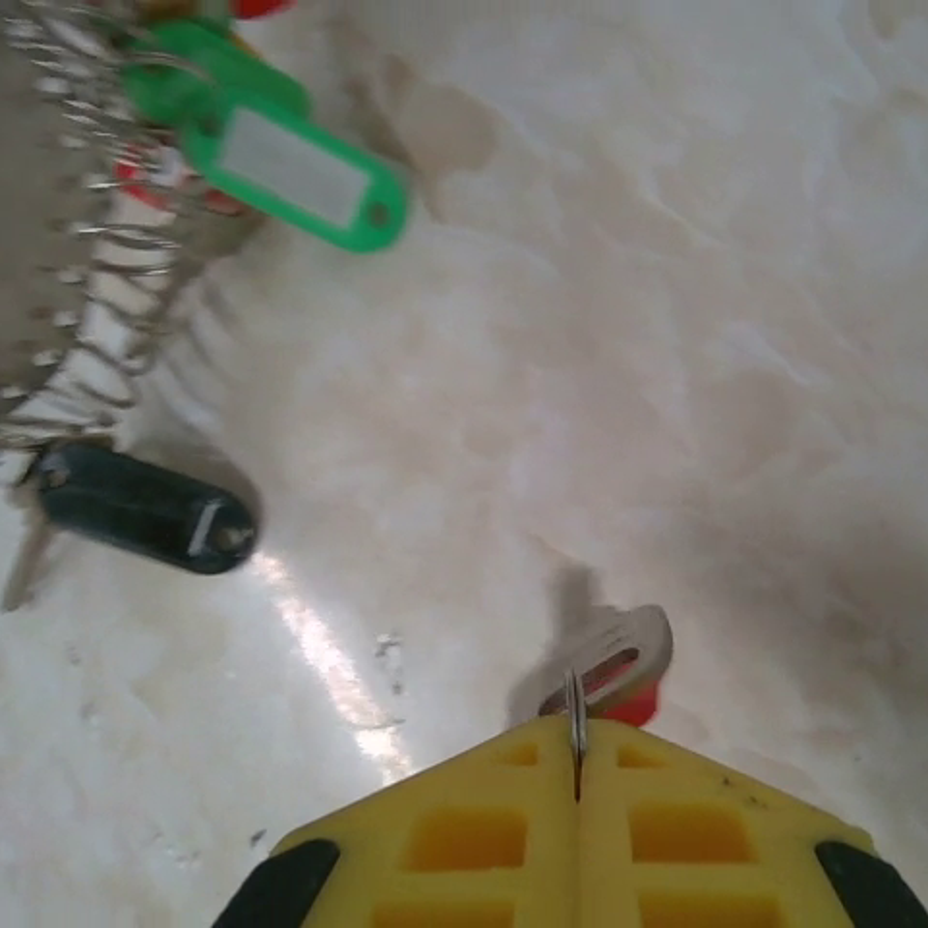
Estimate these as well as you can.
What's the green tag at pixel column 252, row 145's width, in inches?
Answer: It's about 0.8 in across.
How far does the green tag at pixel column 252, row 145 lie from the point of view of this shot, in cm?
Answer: It's roughly 16.1 cm from the lens.
